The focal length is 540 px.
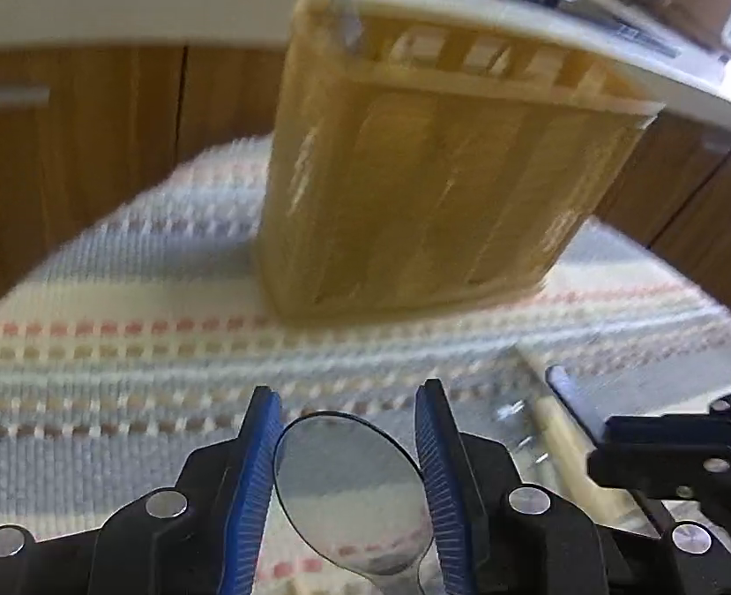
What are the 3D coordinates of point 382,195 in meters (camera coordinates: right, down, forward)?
(0.007, -0.042, 0.222)

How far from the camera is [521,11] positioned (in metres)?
0.467

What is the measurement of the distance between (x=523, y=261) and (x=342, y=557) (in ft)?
0.624

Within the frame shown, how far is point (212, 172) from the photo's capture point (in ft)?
1.115

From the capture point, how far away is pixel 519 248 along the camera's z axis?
0.291 m

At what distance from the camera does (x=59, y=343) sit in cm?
23.0

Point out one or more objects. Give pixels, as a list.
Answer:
- clear spoon (352, 500)

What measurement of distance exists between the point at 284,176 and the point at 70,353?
5.16 inches

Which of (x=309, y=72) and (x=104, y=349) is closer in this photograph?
(x=309, y=72)

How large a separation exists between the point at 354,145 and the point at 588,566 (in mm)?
166

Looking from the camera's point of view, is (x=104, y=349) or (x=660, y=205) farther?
(x=660, y=205)

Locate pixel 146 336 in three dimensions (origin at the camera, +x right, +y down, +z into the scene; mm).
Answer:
(-105, 20, 248)

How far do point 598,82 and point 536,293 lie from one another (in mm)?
139

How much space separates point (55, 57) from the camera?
30.9cm

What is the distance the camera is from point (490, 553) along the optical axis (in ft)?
0.235

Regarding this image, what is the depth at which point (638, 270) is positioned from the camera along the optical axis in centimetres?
39.3

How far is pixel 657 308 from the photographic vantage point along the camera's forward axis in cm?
36.9

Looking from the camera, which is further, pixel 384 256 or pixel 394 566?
pixel 384 256
